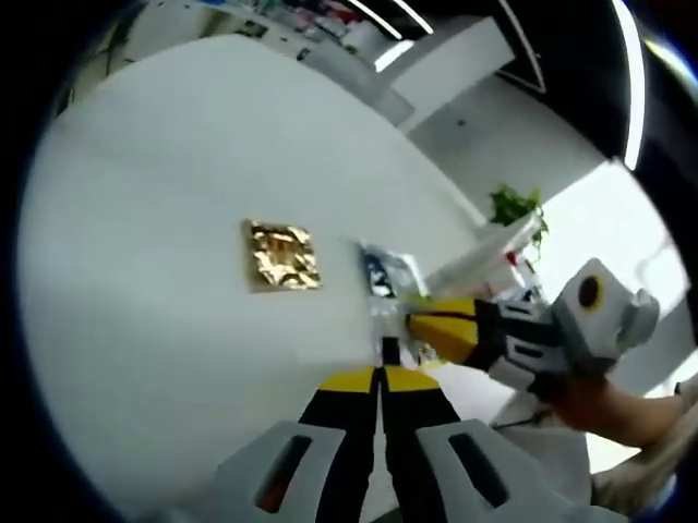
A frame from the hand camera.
how much further back is the spot at (333,71) compared to the gold packet seen at (281,256)
(in millimetres)
By about 724 mm.
depth of the spot at (503,271)
(in millimetres)
Estimated at 264 mm.
Next: the spot at (450,247) or the spot at (449,151), which is closer to the camera?
It looks like the spot at (450,247) is nearer.
Would you say the spot at (374,301) or the spot at (438,74) is farther from the camera?
It's the spot at (438,74).
Depth reading at the spot at (502,402)? (in millimetres)
339 mm from the camera.
